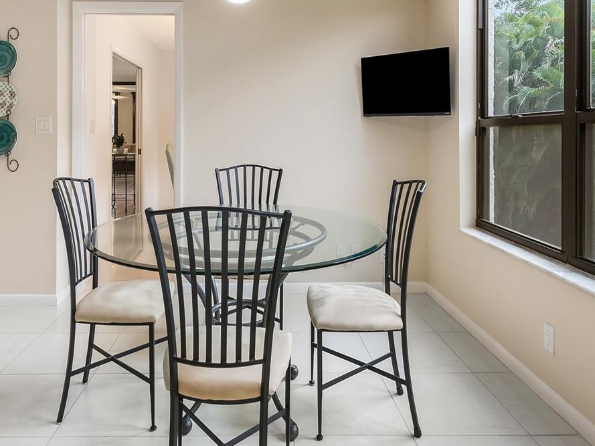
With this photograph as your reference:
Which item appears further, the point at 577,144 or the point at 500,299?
the point at 500,299

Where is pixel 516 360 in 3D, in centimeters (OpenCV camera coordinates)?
(110, 67, 282)

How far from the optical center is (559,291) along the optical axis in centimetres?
240

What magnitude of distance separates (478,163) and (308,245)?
176cm

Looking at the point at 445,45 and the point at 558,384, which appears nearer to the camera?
the point at 558,384

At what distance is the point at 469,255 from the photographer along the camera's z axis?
336 centimetres

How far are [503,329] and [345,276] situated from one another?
1.47 meters

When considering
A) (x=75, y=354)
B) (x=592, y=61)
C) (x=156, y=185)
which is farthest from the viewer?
(x=156, y=185)

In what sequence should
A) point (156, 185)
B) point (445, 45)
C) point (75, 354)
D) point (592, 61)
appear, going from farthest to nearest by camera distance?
point (156, 185)
point (445, 45)
point (75, 354)
point (592, 61)

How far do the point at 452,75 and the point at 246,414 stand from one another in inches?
97.5

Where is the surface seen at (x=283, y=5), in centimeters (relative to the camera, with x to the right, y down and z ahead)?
(-11, -168, 375)

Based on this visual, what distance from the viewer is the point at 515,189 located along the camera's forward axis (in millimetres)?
3007

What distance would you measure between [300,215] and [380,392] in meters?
0.97

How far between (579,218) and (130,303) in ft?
6.60

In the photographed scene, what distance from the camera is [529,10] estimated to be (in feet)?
8.92

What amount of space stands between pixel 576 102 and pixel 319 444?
1.82 meters

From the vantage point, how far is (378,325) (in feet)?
7.18

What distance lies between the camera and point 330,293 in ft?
7.94

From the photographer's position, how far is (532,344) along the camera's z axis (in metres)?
2.66

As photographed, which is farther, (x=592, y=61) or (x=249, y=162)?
(x=249, y=162)

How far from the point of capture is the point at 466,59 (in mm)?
3338

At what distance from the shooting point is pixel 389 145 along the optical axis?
158 inches

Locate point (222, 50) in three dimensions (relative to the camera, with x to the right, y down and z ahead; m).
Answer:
(-0.58, -1.33, 3.77)
